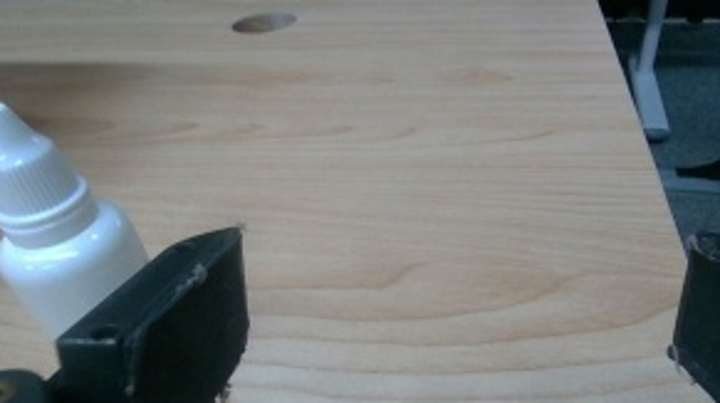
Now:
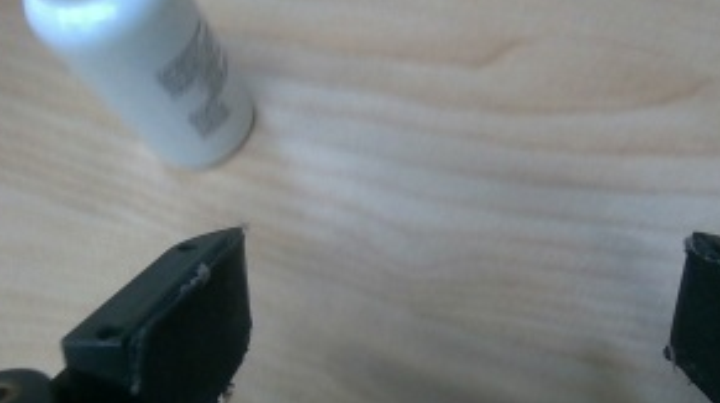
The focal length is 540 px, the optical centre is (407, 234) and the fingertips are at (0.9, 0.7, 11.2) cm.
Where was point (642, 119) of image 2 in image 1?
[521, 313]
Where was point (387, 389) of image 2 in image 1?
out of view
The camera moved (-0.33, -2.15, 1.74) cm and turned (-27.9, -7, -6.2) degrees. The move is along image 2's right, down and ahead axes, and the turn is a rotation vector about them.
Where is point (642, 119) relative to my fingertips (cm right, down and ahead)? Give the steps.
Match in image 1: (521, 313)
Lens distortion: small
With the camera's turn undone = (521, 313) rotated by (27.9, 7, 6.2) degrees = (605, 57)
Shift in y = 57 - 119 = -62 px
Pixels from centre = 57 - 234 = -177 px
Depth = (focal length × move down - pixels from centre × move ahead) / shift = (540 × (-2.15) - (-177) × 1.74) / (-62) = (-1161 - (-307.98)) / (-62) = -853.02 / (-62) = 13.8 cm
Right of the camera = (x - centre x) × depth / focal length = (642 - 407) × 13.8 / 540 = 6.0 cm
Down from the camera = (y - centre y) × depth / focal length = (119 - 234) × 13.8 / 540 = -2.9 cm
Offset = (right, down, depth) - fingertips = (6.0, -2.9, 13.8) - (0.9, 0.7, 11.2) = (5.1, -3.6, 2.6) cm
Between the fingers? no
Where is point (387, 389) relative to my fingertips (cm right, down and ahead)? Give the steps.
Match in image 1: out of view, so can't triangulate
Estimated depth ≈ 11.9 cm
Right of the camera = (x - centre x) × depth / focal length = (387 - 407) × 11.9 / 540 = -0.4 cm
Down from the camera = (y - centre y) × depth / focal length = (389 - 234) × 11.9 / 540 = 3.4 cm
Offset = (right, down, depth) - fingertips = (-0.4, 3.4, 11.9) - (0.9, 0.7, 11.2) = (-1.3, 2.7, 0.7) cm
Between the fingers? no
